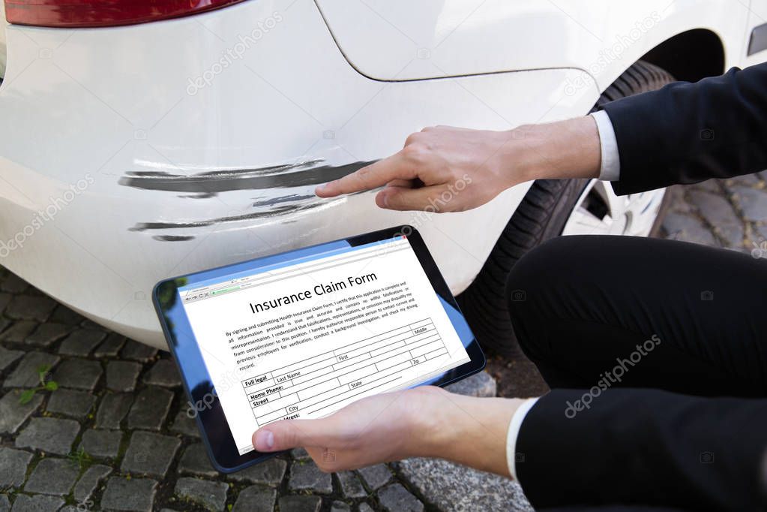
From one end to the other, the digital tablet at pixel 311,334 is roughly 27 cm.
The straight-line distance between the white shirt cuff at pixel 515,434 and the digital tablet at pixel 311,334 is 24 cm.
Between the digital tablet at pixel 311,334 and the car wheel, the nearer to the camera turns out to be the digital tablet.
